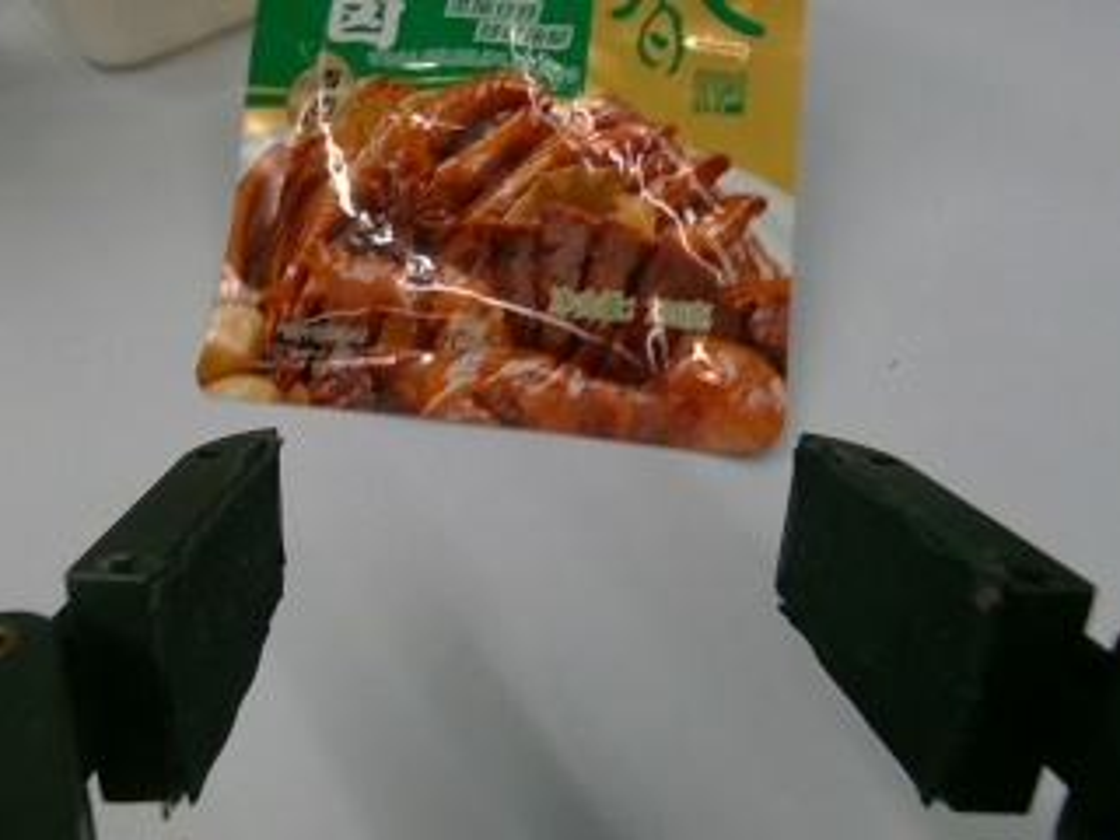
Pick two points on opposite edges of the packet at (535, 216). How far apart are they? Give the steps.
Actual size: about 16.3 cm
Opposite edges: (236, 203), (789, 228)
Size in pixels = sqrt((789 - 236)^2 + (228 - 203)^2) = 554 px
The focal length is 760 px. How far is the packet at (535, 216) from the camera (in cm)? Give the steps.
Depth = focal length * actual size / size in pixels = 760 * 16.3 / 554 = 22.4 cm
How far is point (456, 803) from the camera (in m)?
0.153
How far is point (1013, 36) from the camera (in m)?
0.307
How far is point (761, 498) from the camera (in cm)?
18.9
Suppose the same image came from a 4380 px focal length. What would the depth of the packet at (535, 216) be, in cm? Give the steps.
Depth = focal length * actual size / size in pixels = 4380 * 16.3 / 554 = 128.9 cm
